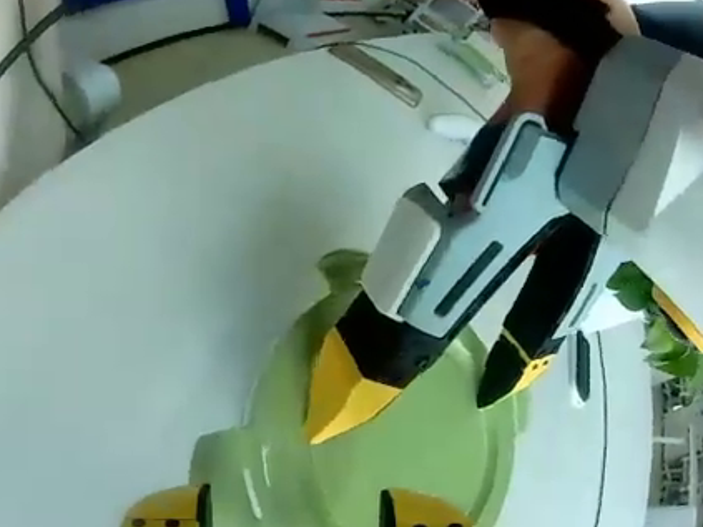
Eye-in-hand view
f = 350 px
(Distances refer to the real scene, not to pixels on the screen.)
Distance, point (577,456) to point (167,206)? Straight line: 21.4 in.
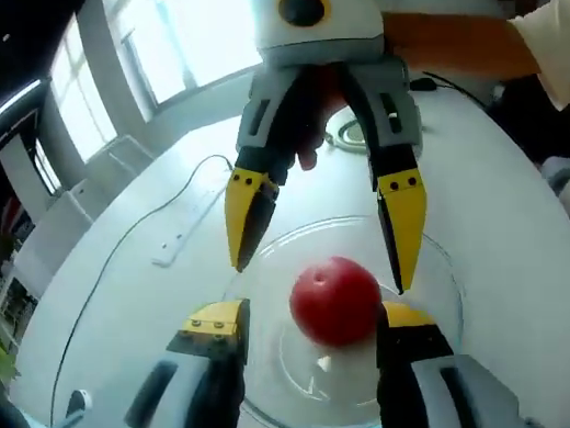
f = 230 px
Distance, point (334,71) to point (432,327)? Straight line: 5.8 in.
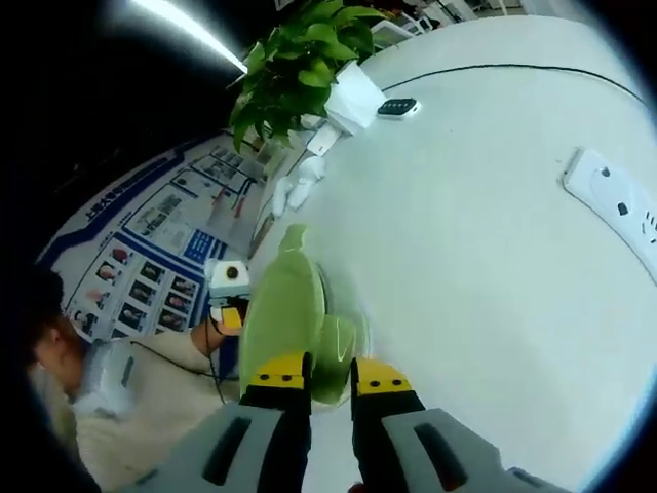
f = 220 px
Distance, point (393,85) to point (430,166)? Straight line: 15.3 in.
